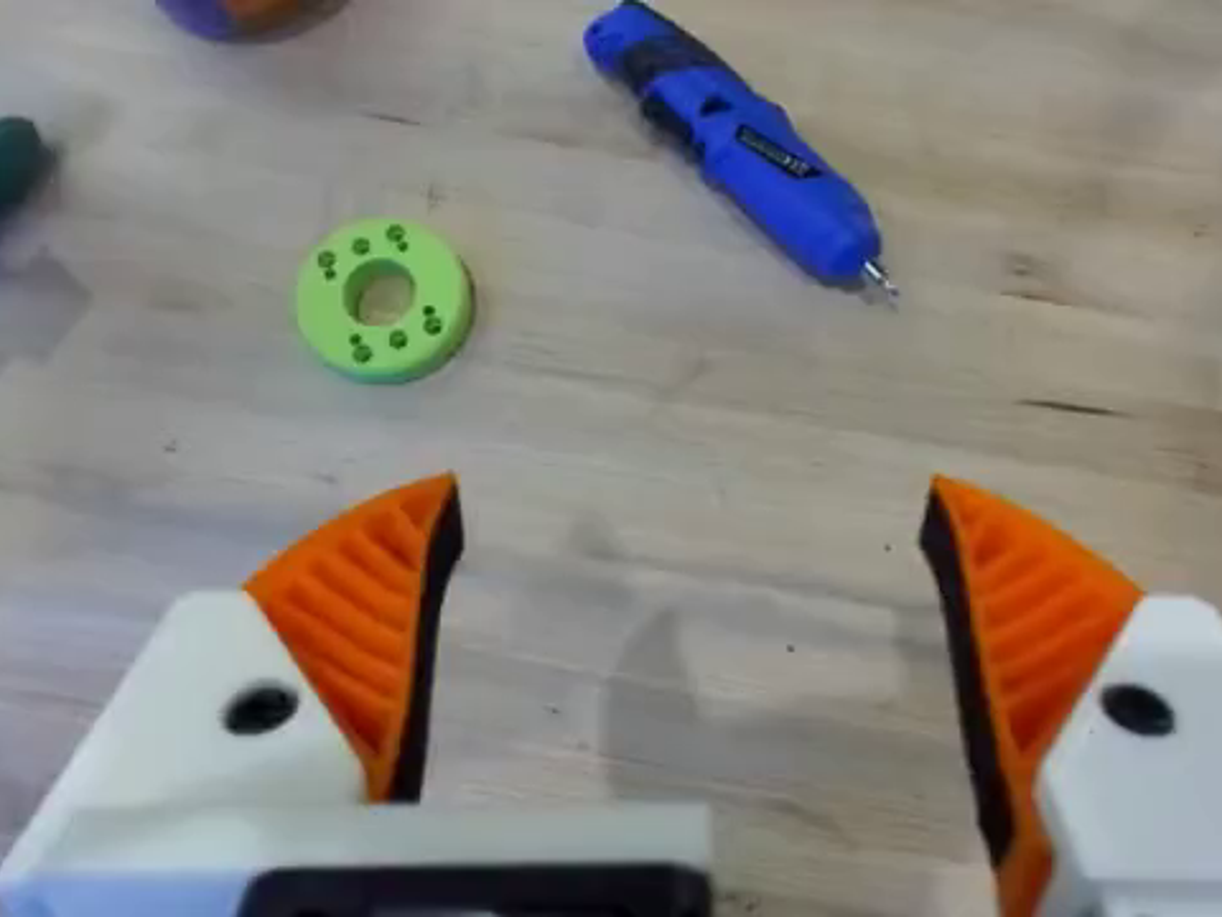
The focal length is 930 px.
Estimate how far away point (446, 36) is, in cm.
55.2
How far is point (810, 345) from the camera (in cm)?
50.6
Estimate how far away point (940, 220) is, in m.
0.53
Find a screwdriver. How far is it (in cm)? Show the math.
Location: (734, 131)
Opposite edges: (718, 187), (789, 117)
Size in pixels = √((789 - 718)² + (187 - 117)²) = 100 px
Real size ≈ 5.3 cm
Depth = focal length · real size / size in pixels = 930 · 5.3 / 100 = 49.3 cm
